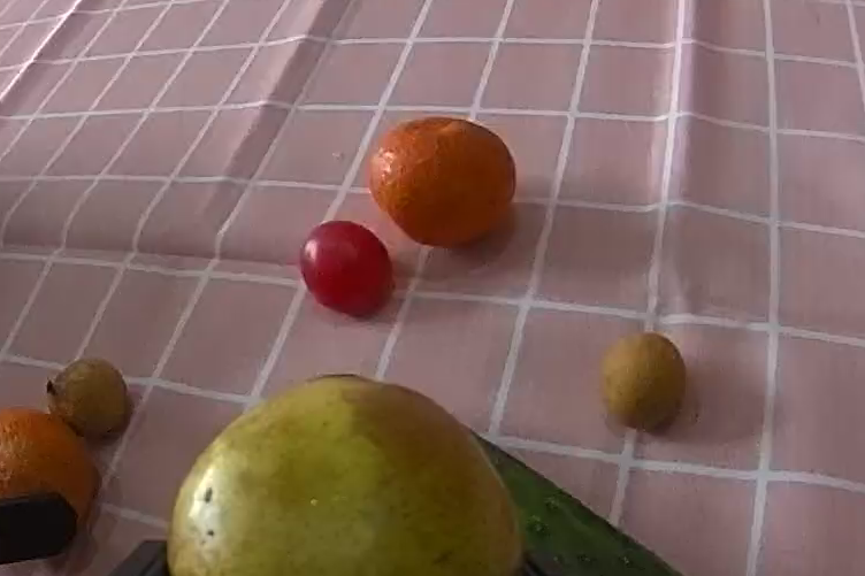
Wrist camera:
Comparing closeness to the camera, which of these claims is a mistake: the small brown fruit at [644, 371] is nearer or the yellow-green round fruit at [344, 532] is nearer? the small brown fruit is nearer
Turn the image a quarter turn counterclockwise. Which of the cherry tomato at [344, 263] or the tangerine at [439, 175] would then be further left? the tangerine
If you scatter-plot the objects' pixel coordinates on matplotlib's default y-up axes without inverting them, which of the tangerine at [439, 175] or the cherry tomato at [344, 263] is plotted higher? the cherry tomato
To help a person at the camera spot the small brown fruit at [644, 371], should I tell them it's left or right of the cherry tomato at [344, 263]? right
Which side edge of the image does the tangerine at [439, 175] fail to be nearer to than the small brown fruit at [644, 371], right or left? right
